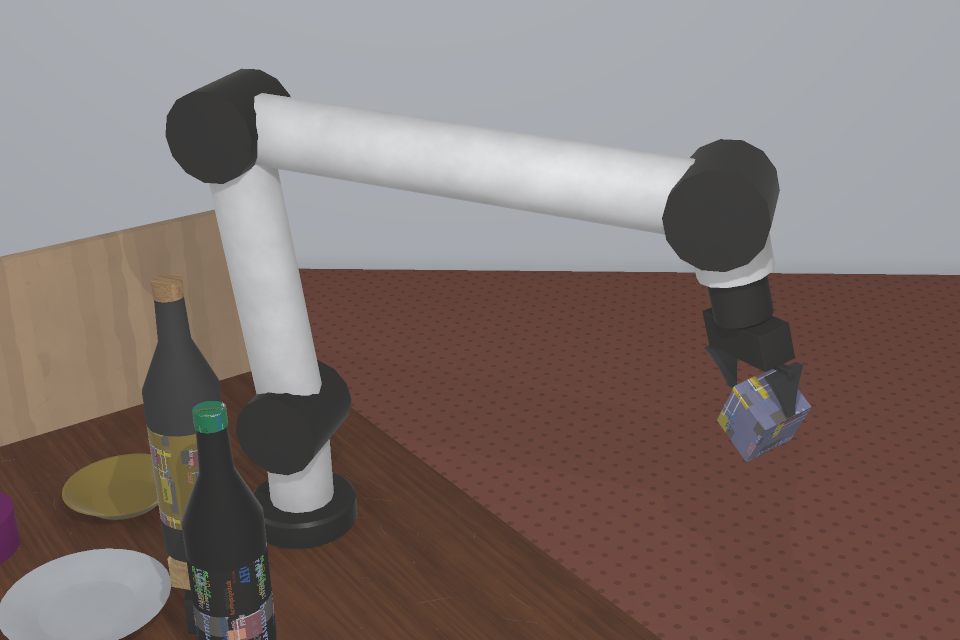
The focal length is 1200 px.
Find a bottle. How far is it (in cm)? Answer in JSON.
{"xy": [225, 541], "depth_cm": 109.7}
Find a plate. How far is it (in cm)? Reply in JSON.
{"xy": [113, 487], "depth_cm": 152.1}
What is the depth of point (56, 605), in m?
1.304
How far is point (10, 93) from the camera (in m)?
3.796
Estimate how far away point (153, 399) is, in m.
1.173
